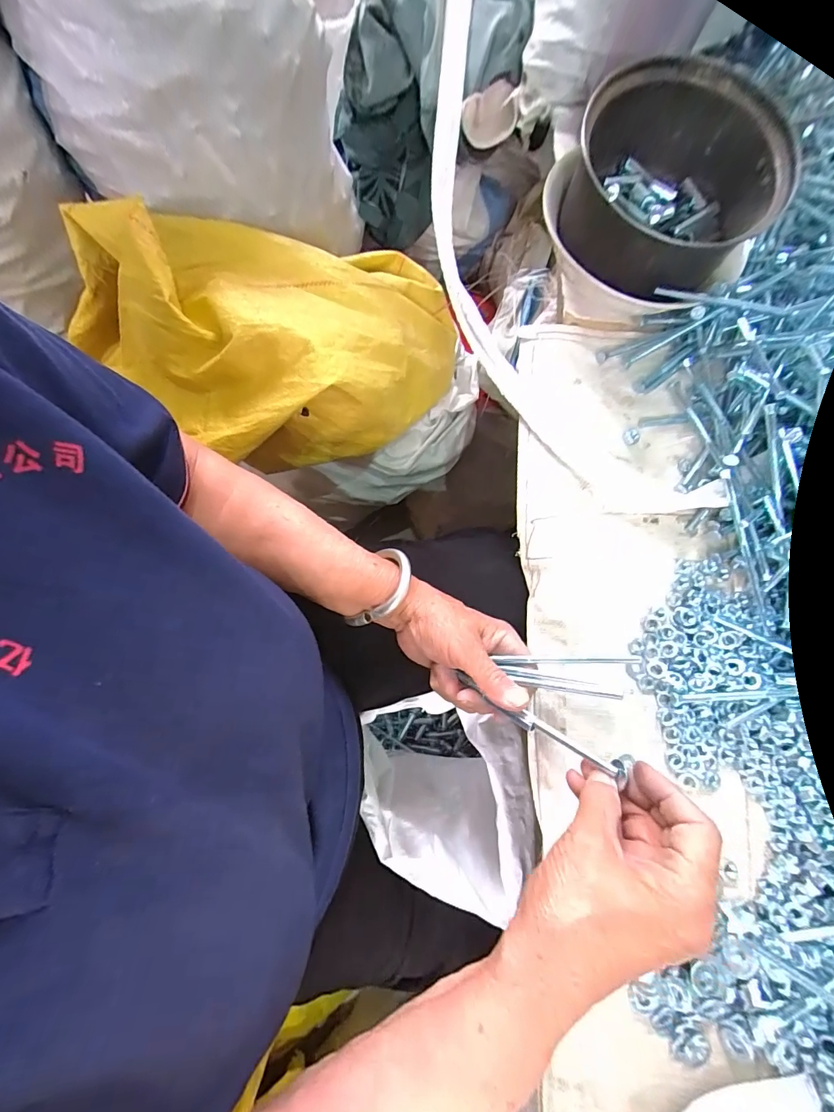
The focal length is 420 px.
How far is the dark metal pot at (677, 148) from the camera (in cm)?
35.9
